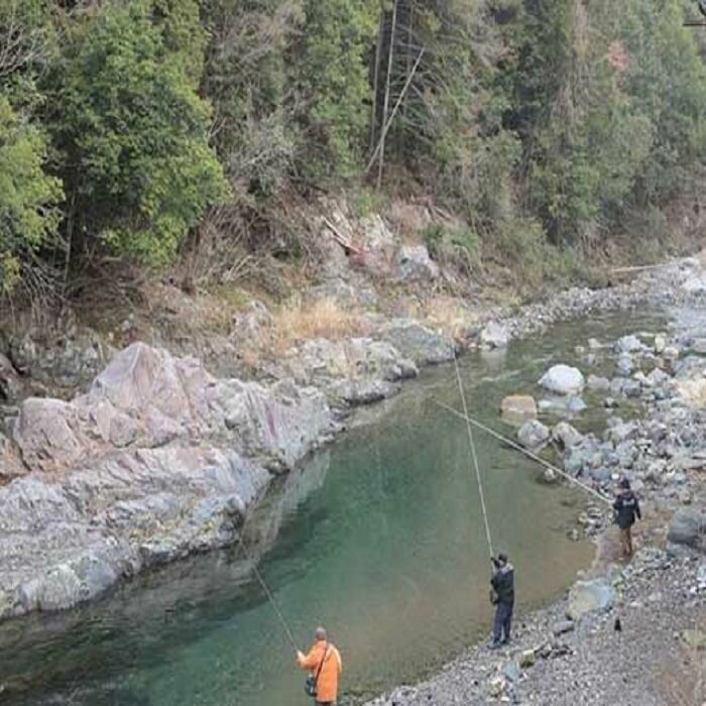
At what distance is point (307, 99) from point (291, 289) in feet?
22.2

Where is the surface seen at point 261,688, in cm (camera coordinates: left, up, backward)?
(126, -462, -1346)

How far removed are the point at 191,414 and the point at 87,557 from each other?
205 inches

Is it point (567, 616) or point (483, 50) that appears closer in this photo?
point (567, 616)

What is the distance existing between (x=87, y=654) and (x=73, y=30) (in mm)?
14208

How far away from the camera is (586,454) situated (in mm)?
22234

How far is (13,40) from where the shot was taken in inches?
800

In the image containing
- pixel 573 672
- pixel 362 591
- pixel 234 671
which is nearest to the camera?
pixel 573 672

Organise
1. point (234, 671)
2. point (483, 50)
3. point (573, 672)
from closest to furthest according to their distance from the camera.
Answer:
point (573, 672) < point (234, 671) < point (483, 50)

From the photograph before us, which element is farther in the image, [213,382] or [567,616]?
[213,382]

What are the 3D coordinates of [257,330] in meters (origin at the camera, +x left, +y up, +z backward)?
(2.81, 0.67, -28.78)

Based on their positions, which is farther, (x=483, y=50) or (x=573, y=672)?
(x=483, y=50)

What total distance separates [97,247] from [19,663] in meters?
12.9

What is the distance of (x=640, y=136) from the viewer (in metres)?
53.8

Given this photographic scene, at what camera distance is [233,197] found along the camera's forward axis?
29922mm

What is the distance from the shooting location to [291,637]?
1482cm

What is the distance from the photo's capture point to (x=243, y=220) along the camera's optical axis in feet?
107

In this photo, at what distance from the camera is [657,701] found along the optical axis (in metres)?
10.4

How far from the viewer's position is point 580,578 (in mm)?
16578

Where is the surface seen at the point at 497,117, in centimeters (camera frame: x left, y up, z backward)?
(-657, 1068, -4431)

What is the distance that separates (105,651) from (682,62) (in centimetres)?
5786

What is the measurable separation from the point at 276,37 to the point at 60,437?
16.4 metres

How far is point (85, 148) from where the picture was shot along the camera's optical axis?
2153 centimetres
